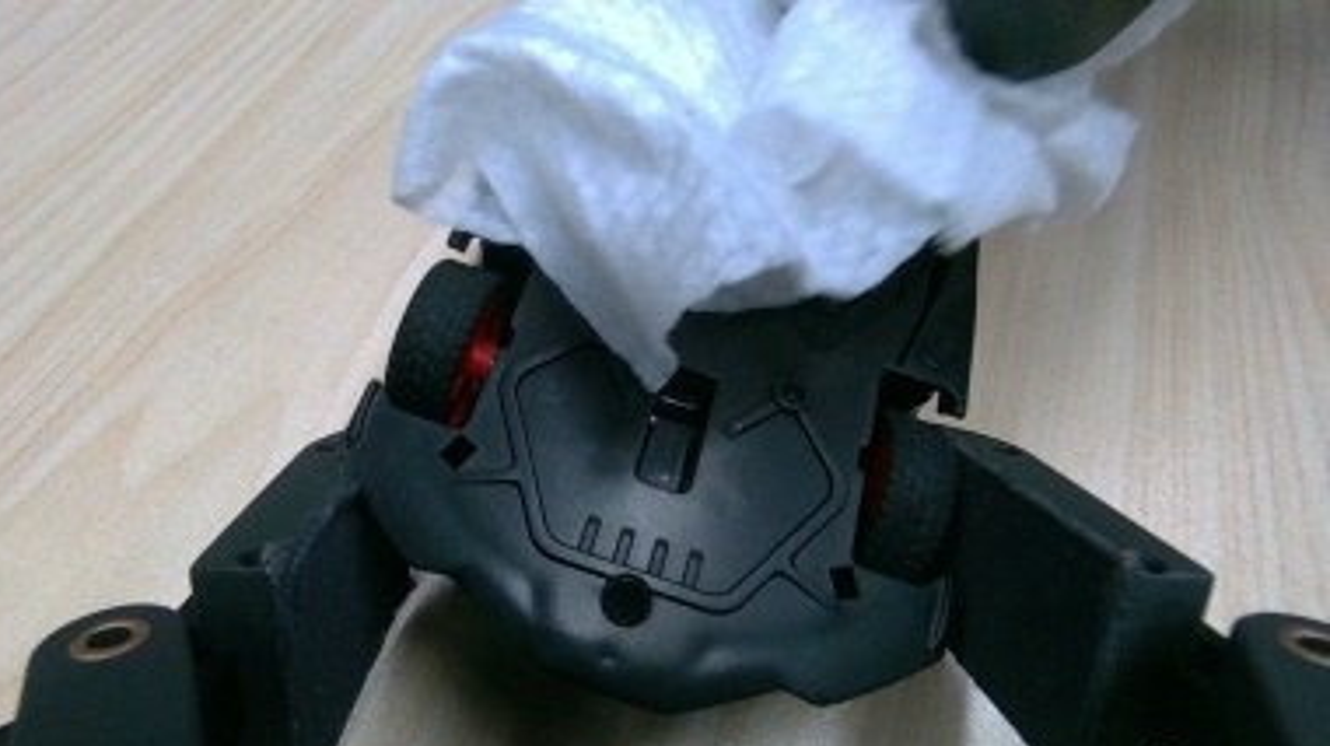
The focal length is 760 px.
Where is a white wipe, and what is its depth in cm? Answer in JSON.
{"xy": [719, 152], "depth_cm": 6.6}
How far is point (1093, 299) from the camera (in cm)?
13.0
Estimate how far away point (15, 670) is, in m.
0.108
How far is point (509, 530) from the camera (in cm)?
7.7
